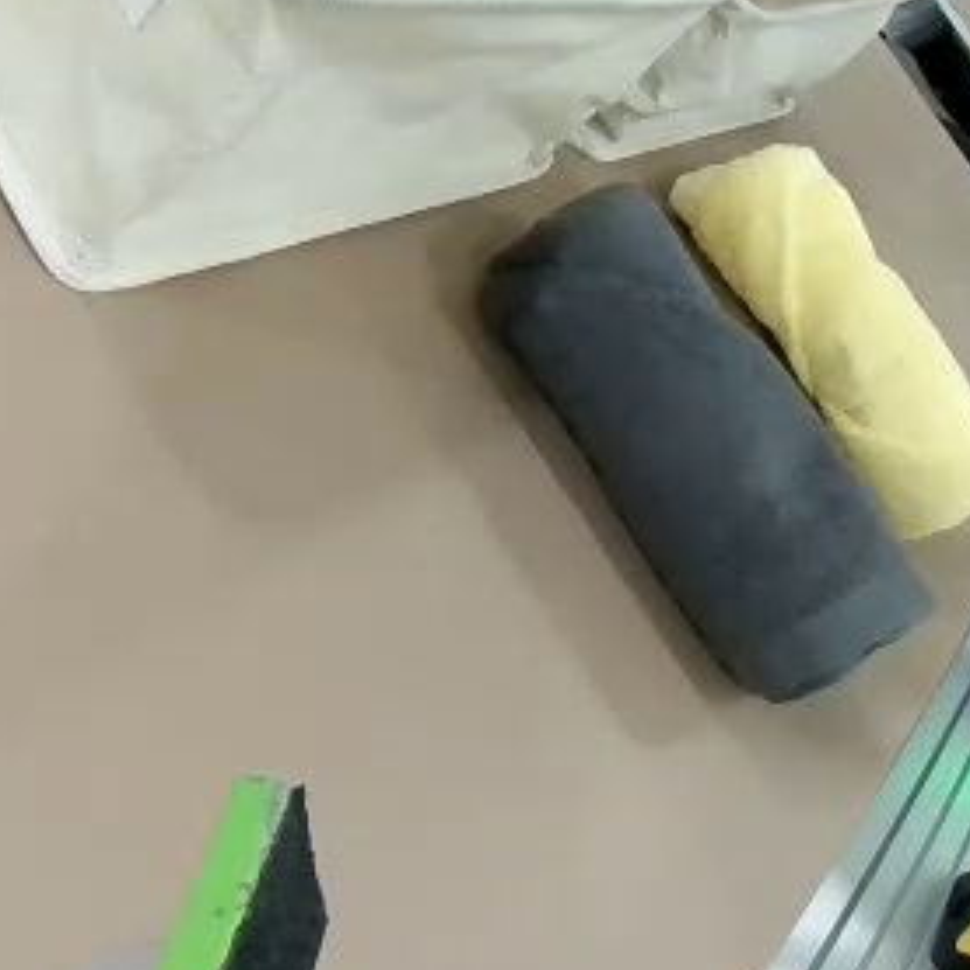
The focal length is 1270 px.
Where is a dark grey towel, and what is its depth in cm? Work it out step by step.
Pixel: (716, 463)
Edge pixels: (552, 219), (853, 667)
Size in the image = sqrt((853 - 552)^2 + (667 - 219)^2) = 540 px
Actual size: about 20.3 cm
Depth = focal length * actual size / size in the image = 1270 * 20.3 / 540 = 47.7 cm
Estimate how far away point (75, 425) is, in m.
0.348
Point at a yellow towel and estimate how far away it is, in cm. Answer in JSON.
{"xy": [779, 229], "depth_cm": 62.1}
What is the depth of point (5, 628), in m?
0.303
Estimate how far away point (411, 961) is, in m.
0.346
